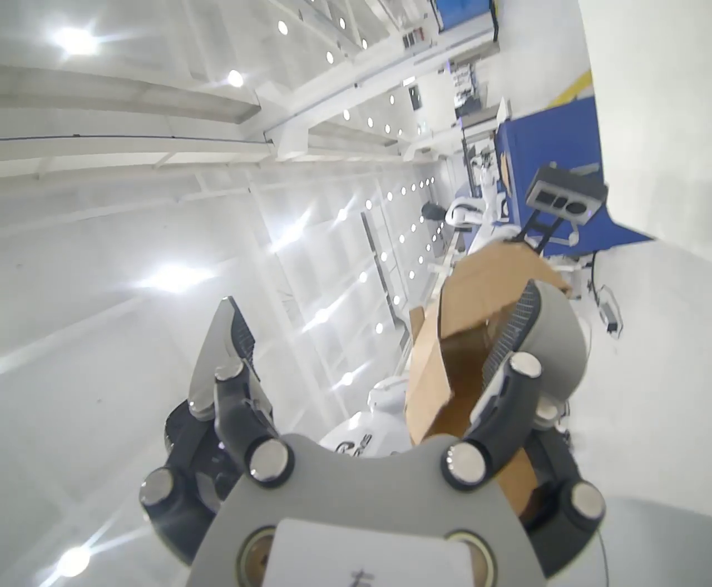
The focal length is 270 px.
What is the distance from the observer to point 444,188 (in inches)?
294.66

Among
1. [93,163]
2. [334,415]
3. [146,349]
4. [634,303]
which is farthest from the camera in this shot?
[334,415]

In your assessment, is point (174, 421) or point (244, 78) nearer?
point (174, 421)

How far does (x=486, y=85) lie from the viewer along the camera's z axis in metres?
4.979

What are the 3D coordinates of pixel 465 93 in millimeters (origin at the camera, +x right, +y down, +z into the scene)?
(1904, -3660, 5225)

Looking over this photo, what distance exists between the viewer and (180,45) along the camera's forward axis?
122.91 inches

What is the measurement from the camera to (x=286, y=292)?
4707mm

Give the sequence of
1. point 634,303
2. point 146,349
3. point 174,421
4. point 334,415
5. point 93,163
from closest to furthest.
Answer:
point 174,421
point 634,303
point 93,163
point 146,349
point 334,415

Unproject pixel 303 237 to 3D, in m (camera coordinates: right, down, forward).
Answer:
(-1.235, -0.789, 5.150)

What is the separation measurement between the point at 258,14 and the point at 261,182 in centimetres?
265.5

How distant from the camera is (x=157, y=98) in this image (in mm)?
3084

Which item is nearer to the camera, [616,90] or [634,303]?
[616,90]

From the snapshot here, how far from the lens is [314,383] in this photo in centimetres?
471.6

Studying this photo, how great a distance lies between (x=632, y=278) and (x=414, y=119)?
244.12 inches

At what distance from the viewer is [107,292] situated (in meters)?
2.893

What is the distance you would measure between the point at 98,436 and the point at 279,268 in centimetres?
324.3

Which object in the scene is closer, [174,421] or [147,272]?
[174,421]

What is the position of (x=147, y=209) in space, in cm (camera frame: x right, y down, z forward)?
(-295.1, -89.9, 330.9)

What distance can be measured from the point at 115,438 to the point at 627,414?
5213 millimetres

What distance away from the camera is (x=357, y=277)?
602.9 cm

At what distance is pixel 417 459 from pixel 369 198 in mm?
7056

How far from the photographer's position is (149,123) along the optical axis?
3.133m

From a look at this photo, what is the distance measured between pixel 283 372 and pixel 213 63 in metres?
4.738
